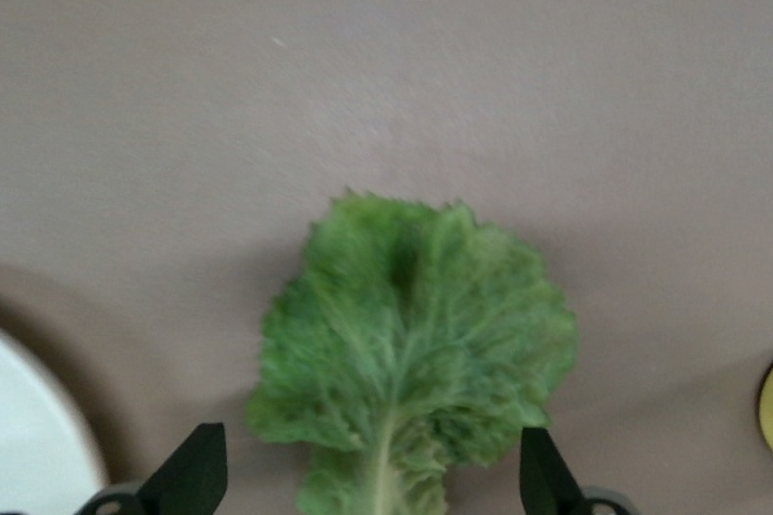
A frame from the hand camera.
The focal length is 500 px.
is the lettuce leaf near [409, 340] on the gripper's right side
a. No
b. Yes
b
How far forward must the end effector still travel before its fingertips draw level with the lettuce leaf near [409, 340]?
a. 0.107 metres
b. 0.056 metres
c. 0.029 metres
c
